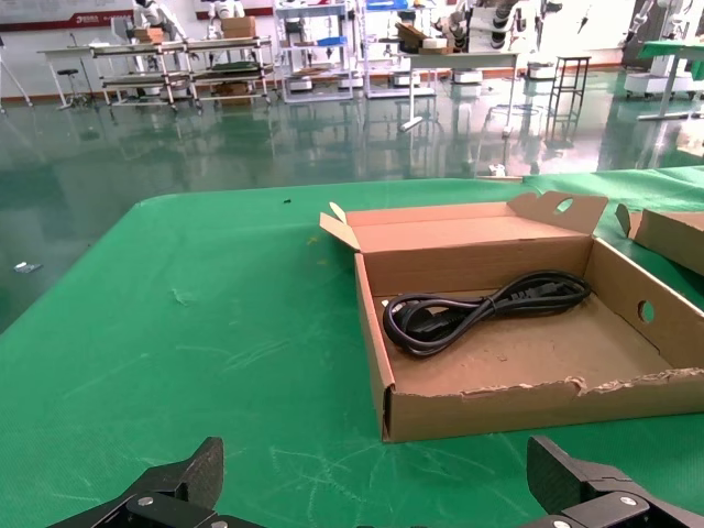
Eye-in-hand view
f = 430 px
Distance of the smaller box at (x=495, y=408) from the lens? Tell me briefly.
Its depth is about 0.9 feet.
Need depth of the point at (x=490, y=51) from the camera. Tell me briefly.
9.3 feet or so.
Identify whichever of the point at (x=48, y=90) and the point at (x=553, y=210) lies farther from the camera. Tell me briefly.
The more distant is the point at (x=48, y=90).
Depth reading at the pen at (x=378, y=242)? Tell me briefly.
The camera can't see the pen from here.
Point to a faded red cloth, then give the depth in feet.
I don't see a faded red cloth.
